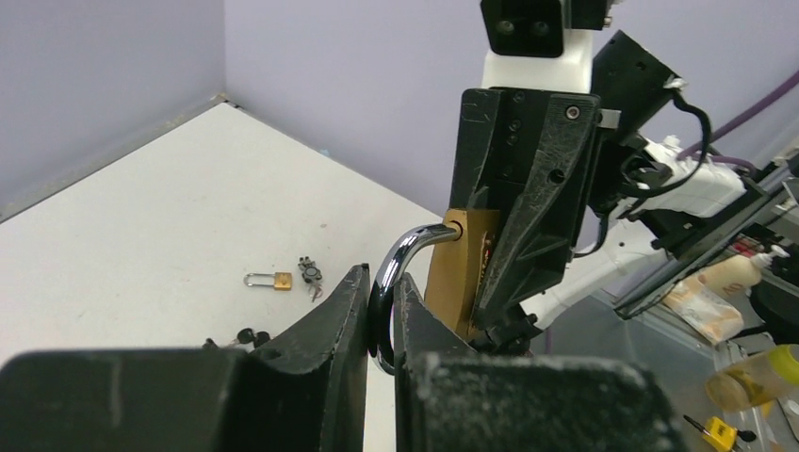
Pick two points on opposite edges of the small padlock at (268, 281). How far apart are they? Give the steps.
Real size ≈ 7.4 cm
Endpoints: (244, 281), (291, 281)
Apparent size = 291 - 244 = 47 px
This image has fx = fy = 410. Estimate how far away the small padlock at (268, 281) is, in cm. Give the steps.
Distance from the camera = focal length · real size / apparent size = 410 · 7.4 / 47 = 64.6 cm
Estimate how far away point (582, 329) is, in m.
0.795
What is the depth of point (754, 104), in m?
0.624
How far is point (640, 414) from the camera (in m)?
0.030
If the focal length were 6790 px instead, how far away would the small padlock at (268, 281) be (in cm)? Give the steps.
Distance from the camera = focal length · real size / apparent size = 6790 · 7.4 / 47 = 1069.1 cm
